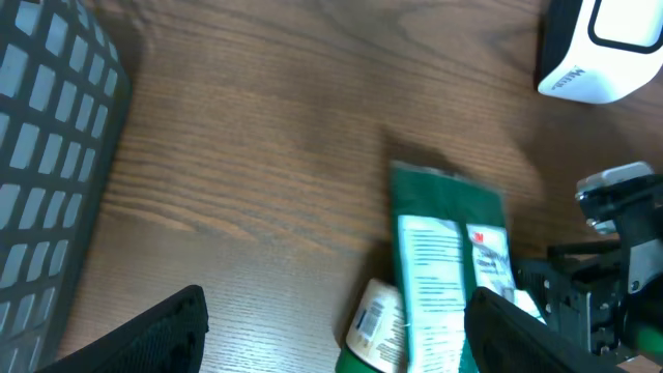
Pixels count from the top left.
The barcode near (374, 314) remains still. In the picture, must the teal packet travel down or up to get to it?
Down.
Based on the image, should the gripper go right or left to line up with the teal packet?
Right.
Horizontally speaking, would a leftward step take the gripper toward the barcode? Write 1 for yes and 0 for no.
0
